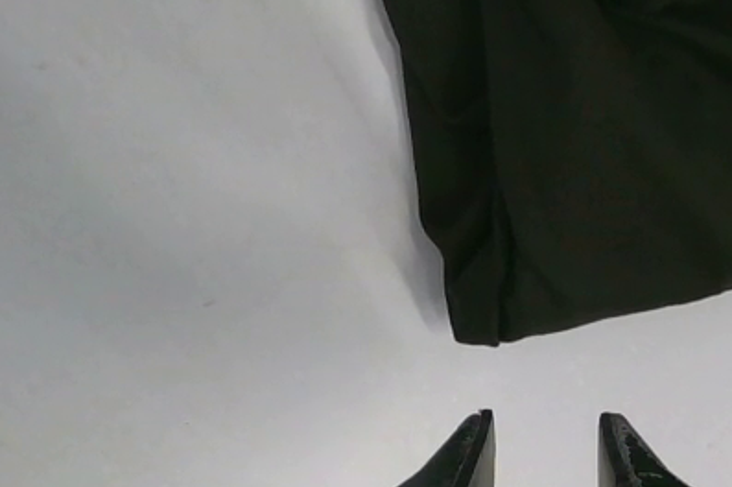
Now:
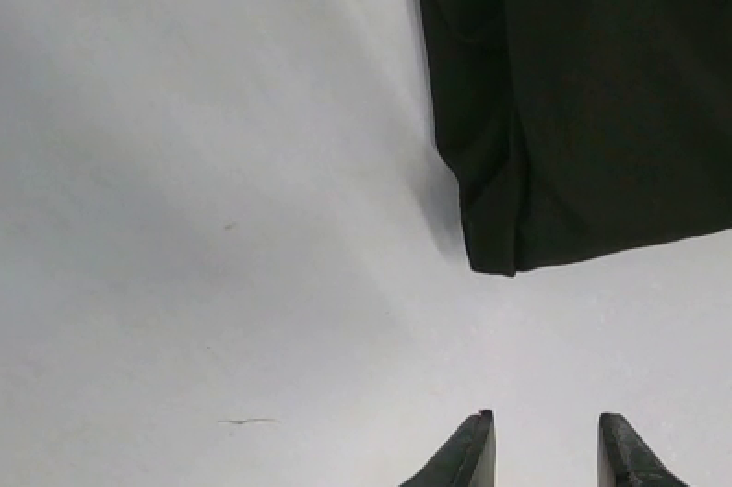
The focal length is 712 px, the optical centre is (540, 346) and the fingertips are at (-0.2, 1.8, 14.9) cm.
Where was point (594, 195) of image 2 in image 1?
[576, 269]
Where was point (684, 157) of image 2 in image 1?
[663, 233]
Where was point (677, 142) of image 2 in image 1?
[655, 219]
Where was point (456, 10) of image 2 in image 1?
[440, 91]
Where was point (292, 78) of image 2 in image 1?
[276, 158]
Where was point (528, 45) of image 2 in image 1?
[511, 127]
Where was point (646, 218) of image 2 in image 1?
[626, 290]
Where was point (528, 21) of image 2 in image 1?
[511, 104]
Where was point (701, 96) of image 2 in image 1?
[678, 175]
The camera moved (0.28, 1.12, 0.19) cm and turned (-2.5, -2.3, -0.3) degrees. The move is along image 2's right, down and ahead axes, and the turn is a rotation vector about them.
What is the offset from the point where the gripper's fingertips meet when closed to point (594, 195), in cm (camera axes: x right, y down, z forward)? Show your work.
Same point in image 1: (576, 269)
Lens distortion: small
Without the rotation = (576, 269) rotated by (2.5, 2.3, 0.3) degrees = (606, 237)
Shift in y = 237 - 195 = 42 px
Pixels from centre = 237 - 346 = -109 px
Depth = (focal length · move down - pixels from centre · move ahead) / shift = (712 · 1.12 - (-109) · 0.19) / 42 = (797.44 - (-20.71)) / 42 = 818.15 / 42 = 19.5 cm
Right of the camera = (x - centre x) · depth / focal length = (594 - 540) · 19.5 / 712 = 1.5 cm
Down from the camera = (y - centre y) · depth / focal length = (195 - 346) · 19.5 / 712 = -4.1 cm
Offset = (right, down, depth) - fingertips = (1.5, -4.1, 19.5) - (-0.2, 1.8, 14.9) = (1.7, -5.9, 4.6) cm
Would the fingertips close on that exact spot? no
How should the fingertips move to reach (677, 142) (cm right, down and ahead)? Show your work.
Same point in image 1: (655, 219)
Lens distortion: small
Without the rotation = (655, 219) rotated by (2.5, 2.3, 0.3) degrees = (686, 186)
Shift in y = 186 - 142 = 44 px
Pixels from centre = 186 - 346 = -160 px
Depth = (focal length · move down - pixels from centre · move ahead) / shift = (712 · 1.12 - (-160) · 0.19) / 44 = (797.44 - (-30.4)) / 44 = 827.84 / 44 = 18.8 cm
Right of the camera = (x - centre x) · depth / focal length = (677 - 540) · 18.8 / 712 = 3.6 cm
Down from the camera = (y - centre y) · depth / focal length = (142 - 346) · 18.8 / 712 = -5.4 cm
Offset = (right, down, depth) - fingertips = (3.6, -5.4, 18.8) - (-0.2, 1.8, 14.9) = (3.8, -7.2, 3.9) cm
Would the fingertips close on that exact spot? no
